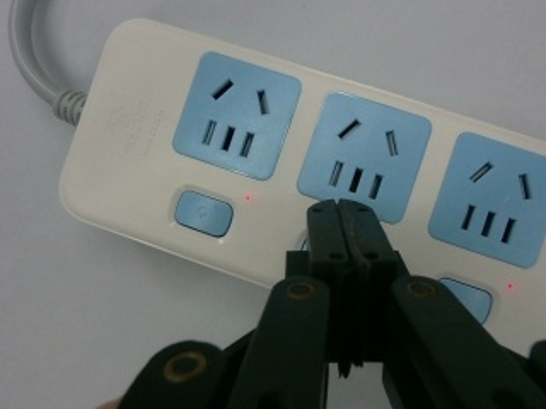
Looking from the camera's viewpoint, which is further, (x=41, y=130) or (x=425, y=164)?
(x=41, y=130)

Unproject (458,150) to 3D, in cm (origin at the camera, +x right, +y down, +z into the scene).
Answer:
(5.6, -1.6, 10.7)

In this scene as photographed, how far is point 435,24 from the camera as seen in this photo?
5.51 inches

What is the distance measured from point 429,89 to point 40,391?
19.6 cm

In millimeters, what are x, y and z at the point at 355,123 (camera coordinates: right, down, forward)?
(26, -25, 112)

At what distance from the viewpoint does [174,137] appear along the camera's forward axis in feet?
0.398

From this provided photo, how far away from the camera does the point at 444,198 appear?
0.108 metres

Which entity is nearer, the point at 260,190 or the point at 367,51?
the point at 260,190

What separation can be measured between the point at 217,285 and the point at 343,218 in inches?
3.05

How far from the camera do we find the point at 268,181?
0.381ft

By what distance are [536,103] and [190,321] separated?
160 millimetres

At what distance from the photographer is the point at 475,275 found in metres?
0.106

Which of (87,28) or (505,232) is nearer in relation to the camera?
(505,232)

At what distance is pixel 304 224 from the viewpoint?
4.49 inches

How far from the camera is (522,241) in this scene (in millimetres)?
104

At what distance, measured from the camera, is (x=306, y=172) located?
11.4 centimetres

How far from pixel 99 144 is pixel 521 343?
0.478 ft
